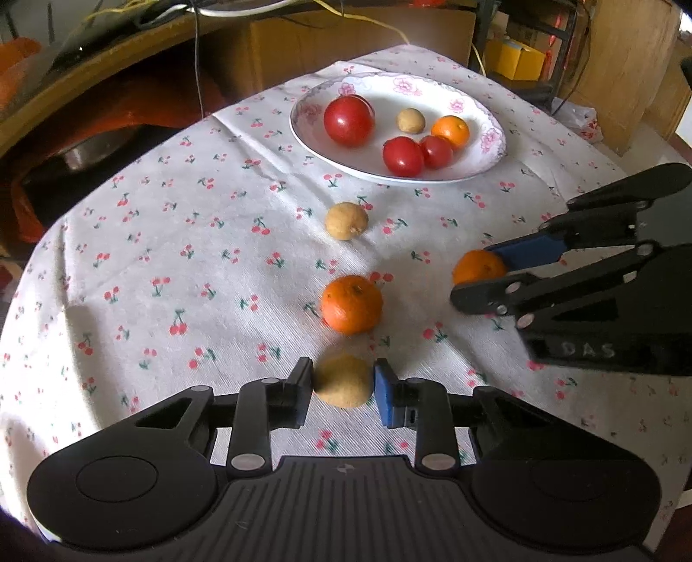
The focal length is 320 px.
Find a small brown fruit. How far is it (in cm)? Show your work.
Pixel: (343, 383)
Edges: (343, 352), (343, 408)
Size in the image = 408 - 352 = 56 px
Real size ~ 2.6 cm
Distance = focal length * real size / size in the image = 320 * 2.6 / 56 = 14.9 cm
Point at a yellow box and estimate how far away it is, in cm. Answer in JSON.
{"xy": [515, 65], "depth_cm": 69.8}
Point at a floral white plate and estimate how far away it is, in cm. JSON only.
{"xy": [303, 130], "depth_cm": 23.4}
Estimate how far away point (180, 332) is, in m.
0.18
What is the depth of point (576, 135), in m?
0.30
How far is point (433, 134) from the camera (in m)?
0.24
